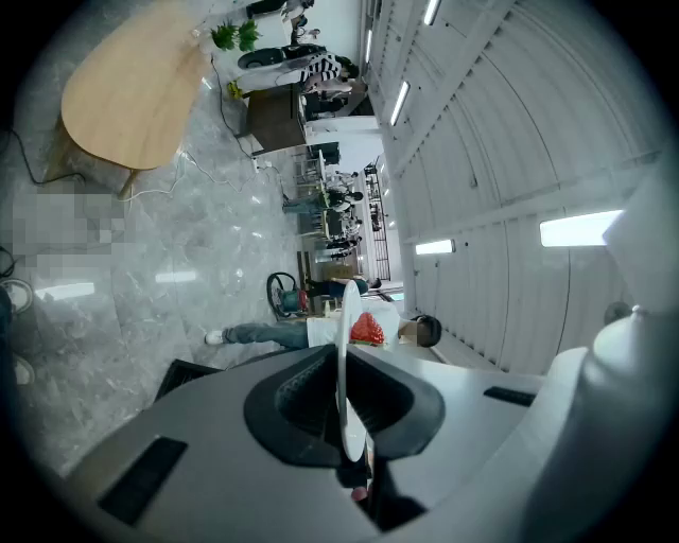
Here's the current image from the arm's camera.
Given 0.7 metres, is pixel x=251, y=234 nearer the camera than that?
No.
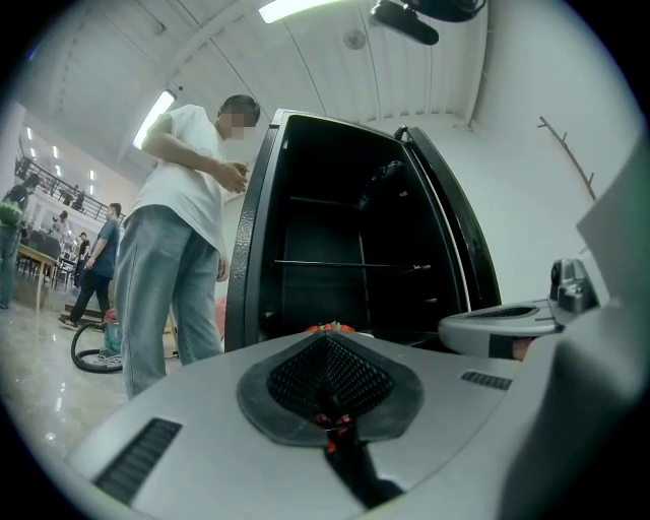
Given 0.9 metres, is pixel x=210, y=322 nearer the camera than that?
Yes.
